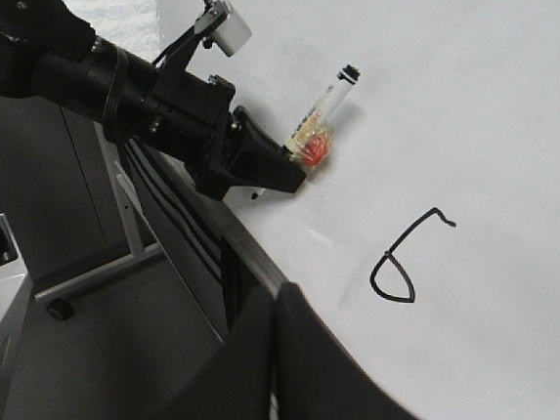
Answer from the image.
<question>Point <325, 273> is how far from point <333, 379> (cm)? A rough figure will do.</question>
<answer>31 cm.</answer>
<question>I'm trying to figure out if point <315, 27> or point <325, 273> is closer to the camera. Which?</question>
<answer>Point <325, 273>.</answer>
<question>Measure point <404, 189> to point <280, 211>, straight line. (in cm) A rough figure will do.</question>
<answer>11 cm.</answer>
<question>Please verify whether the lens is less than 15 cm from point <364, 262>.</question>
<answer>No.</answer>
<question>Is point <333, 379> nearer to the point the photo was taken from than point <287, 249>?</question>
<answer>Yes.</answer>
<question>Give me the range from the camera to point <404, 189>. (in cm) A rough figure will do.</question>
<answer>36 cm.</answer>
